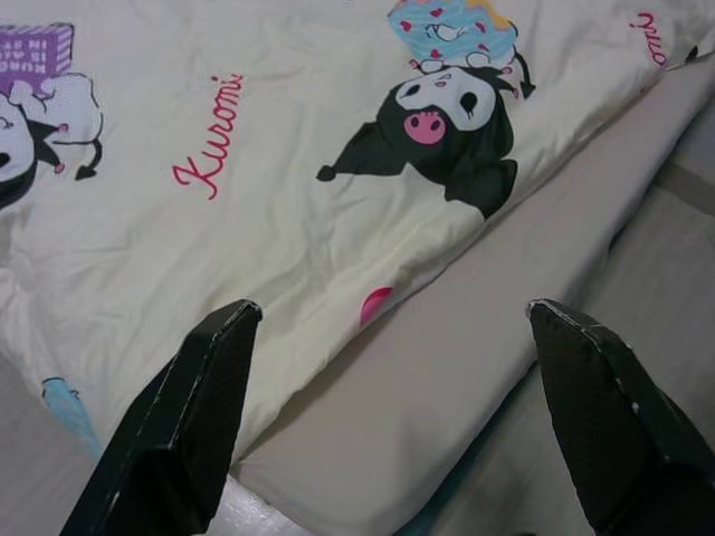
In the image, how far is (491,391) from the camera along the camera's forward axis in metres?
0.396

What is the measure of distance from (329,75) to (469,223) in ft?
0.711

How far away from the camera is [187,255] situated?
1.274 ft

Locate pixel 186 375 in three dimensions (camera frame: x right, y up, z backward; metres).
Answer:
(-0.029, -0.018, -0.076)

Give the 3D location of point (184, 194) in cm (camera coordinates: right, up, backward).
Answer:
(-15.8, 6.6, -40.9)

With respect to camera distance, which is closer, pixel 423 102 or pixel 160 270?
pixel 160 270

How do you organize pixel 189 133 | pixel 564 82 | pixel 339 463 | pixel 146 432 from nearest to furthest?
pixel 146 432
pixel 339 463
pixel 189 133
pixel 564 82

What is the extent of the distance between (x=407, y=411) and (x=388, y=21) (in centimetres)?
41.6

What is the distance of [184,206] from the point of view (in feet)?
1.329

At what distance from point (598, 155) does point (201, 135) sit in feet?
1.347

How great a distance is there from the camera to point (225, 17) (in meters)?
0.501

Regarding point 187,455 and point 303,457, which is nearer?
point 187,455

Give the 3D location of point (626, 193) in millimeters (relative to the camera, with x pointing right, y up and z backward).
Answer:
(281, 79, -480)

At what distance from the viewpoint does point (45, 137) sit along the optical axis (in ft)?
1.384

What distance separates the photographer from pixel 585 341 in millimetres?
87

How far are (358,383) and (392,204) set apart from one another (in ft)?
0.523

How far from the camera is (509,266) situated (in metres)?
0.432

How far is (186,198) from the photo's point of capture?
40.8 centimetres

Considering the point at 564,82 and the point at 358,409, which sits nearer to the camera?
the point at 358,409

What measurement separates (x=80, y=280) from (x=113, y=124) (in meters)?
0.154

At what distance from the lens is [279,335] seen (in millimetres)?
366

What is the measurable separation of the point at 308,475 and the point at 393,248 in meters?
0.197

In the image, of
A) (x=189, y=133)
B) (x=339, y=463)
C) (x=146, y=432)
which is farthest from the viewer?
(x=189, y=133)
